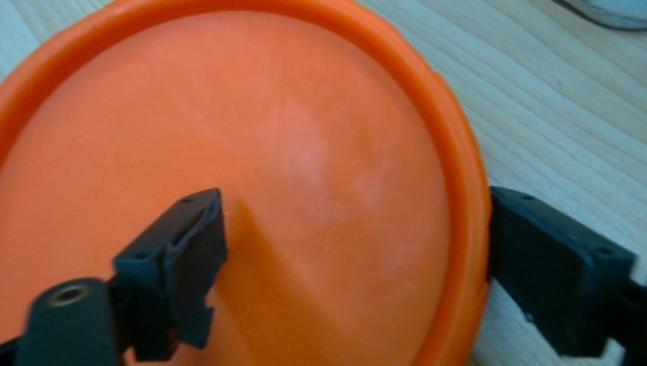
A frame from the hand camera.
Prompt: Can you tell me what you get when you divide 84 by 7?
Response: 84 divided by 7 is 12.

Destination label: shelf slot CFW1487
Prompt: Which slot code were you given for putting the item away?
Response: CFW1487

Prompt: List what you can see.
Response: Round orange rimmed object, dark gripper fingers, pale wood-grain surface, part of a greyish object

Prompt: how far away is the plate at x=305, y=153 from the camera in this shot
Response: 97 millimetres

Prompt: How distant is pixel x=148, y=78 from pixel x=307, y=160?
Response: 60 millimetres

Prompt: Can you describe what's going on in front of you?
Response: A round orange object with a raised rim lies on a pale wood-grain surface. My two dark gripper fingers are on either side of its rim, one over the inside and one outside. Part of a greyish object shows in the top right corner.

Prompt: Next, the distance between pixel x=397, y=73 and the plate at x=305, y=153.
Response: 35 millimetres

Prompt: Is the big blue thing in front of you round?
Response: It's round, but orange, not blue.

